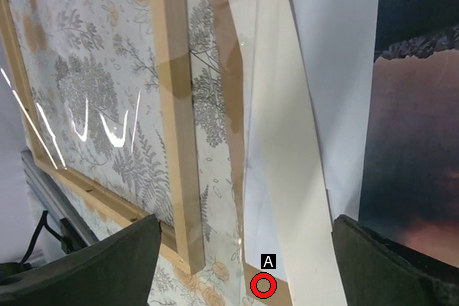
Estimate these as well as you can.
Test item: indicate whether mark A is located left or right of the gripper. right
